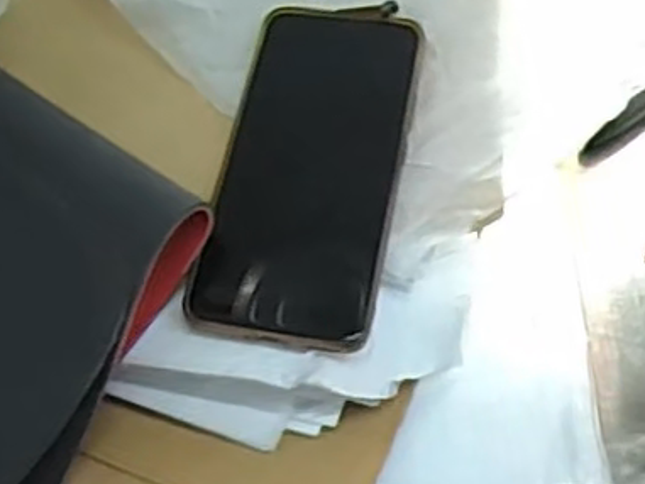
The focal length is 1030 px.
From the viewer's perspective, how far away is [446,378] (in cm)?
45.3

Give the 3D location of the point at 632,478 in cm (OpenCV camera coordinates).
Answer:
(14.9, 11.3, 50.5)

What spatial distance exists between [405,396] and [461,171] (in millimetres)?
98

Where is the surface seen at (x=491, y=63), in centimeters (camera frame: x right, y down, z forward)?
(7.7, -8.1, 46.2)

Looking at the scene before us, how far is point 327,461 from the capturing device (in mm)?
417

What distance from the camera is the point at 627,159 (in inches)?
21.99

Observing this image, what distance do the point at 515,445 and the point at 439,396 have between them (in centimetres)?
3.8

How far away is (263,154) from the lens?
45.2 centimetres

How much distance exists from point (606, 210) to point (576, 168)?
0.028 metres

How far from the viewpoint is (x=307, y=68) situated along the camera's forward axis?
1.531ft

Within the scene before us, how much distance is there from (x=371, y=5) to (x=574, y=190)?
0.535ft

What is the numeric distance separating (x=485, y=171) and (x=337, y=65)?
8.5 cm

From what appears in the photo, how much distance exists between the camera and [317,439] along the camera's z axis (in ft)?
1.386

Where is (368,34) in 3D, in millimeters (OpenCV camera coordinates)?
(21, -96, 471)

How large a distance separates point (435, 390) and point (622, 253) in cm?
16.4

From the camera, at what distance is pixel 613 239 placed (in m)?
0.557

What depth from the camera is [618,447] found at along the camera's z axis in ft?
1.726

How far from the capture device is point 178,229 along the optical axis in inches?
15.98
